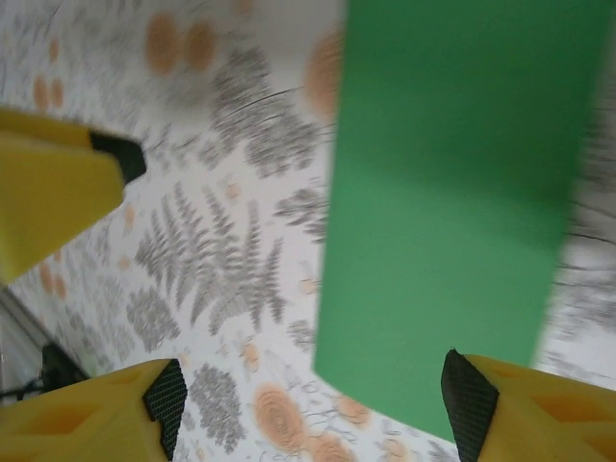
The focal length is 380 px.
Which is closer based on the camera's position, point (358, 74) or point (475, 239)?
point (475, 239)

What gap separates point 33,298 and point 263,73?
0.461m

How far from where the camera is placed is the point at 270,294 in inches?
8.49

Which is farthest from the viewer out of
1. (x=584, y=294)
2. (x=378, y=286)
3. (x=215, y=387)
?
(x=215, y=387)

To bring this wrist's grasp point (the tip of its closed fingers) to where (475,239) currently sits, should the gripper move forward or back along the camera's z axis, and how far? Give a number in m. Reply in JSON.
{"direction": "forward", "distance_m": 0.052}

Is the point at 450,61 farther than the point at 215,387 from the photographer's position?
No

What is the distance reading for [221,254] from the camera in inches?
9.35

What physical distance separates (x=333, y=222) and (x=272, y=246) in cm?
4.4

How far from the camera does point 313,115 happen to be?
7.20 inches

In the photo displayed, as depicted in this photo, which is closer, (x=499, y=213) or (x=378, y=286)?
(x=499, y=213)

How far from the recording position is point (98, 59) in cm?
30.0

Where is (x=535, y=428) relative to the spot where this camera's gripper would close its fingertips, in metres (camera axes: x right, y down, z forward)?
(0.035, -0.004, -0.034)

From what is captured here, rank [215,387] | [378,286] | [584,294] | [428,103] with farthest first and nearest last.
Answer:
1. [215,387]
2. [378,286]
3. [428,103]
4. [584,294]

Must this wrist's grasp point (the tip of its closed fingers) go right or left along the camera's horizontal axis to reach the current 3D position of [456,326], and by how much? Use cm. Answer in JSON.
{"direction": "right", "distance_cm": 5.9}

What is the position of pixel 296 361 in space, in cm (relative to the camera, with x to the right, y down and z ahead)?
(-0.8, 7.3, 21.0)

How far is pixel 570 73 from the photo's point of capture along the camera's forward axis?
12.1cm

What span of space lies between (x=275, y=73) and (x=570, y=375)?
18.3cm

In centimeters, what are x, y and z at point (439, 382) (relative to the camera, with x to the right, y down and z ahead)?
(5.5, 6.6, 16.1)

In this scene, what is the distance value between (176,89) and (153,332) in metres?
0.187

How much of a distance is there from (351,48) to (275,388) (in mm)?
188

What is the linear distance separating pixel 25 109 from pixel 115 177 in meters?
0.407

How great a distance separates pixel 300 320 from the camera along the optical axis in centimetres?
20.4

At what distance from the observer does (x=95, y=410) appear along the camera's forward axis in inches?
2.68

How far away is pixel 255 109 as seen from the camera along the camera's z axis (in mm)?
205

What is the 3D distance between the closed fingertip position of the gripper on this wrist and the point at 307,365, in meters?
0.119

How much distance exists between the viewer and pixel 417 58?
0.149 metres

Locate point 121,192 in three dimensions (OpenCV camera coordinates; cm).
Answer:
(-5.8, -1.2, 11.5)
